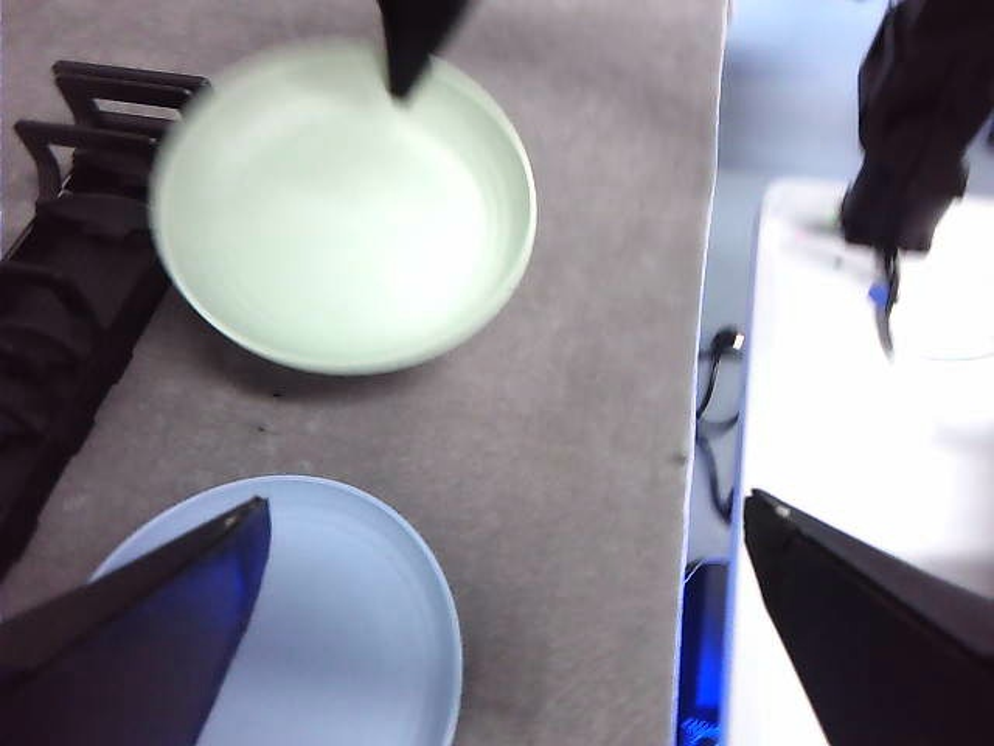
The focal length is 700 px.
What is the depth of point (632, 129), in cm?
55.7
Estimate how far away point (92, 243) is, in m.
0.50
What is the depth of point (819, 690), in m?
0.11
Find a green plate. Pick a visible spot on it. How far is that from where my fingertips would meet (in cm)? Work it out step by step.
Where the fingertips would meet: at (508, 516), depth ~ 13.3 cm
Green plate: at (347, 226), depth ~ 42.2 cm
Ahead = object depth - fingertip depth = 42.2 - 13.3 = 28.9 cm
Right of the fingertips ~ -9.7 cm
Down from the fingertips ~ -11.6 cm
Distance = sqrt(ahead**2 + right**2 + down**2) = sqrt(28.9**2 + (-9.7)**2 + (-11.6)**2) = 32.6 cm
